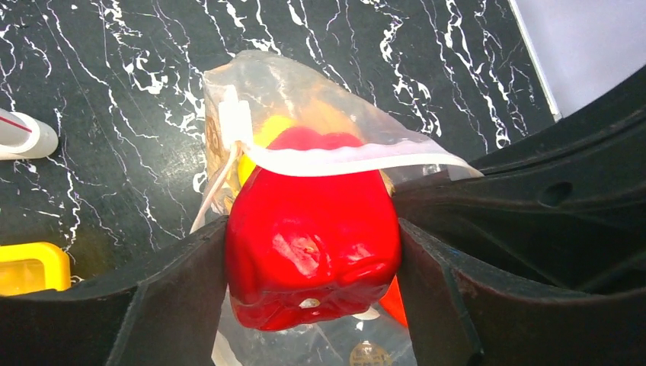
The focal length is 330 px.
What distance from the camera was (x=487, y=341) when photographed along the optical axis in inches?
2.73

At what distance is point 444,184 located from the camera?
0.138 meters

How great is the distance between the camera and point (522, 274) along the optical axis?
12.5 centimetres

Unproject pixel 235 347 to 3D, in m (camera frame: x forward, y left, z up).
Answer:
(0.355, 0.089, -0.175)

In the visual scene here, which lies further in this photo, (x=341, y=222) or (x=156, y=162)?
(x=156, y=162)

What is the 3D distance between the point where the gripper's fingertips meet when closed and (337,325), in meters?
0.291

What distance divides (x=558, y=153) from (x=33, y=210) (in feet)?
1.295

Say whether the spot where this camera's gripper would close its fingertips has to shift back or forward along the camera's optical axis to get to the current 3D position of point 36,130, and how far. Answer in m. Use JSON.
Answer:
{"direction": "forward", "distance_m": 0.114}

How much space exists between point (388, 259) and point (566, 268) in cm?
5.8

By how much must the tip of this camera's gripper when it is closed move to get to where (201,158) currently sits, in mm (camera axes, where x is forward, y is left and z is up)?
(203, 121, 48)

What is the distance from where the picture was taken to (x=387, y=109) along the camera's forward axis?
42.9cm

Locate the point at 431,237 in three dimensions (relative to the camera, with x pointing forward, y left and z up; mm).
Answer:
(117, -41, -18)

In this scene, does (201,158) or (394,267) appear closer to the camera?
(394,267)

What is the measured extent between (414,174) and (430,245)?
4.8cm

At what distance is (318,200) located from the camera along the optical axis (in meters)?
0.120

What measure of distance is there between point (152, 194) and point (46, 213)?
0.092 meters

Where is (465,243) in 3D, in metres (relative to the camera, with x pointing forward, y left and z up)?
(0.142, -0.064, -0.025)

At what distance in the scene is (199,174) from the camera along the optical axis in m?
0.351

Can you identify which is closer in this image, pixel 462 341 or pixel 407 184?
pixel 462 341

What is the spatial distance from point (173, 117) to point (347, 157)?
11.10 inches

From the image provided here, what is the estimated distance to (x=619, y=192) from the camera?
0.080m

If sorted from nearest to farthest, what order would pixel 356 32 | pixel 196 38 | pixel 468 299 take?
pixel 468 299, pixel 196 38, pixel 356 32

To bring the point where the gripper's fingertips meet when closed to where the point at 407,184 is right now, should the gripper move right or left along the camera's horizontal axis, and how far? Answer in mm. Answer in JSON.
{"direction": "right", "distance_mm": 45}

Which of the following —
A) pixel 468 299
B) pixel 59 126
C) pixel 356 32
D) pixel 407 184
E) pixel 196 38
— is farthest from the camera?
pixel 356 32

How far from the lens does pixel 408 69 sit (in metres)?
0.442

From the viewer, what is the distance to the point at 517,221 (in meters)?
0.115
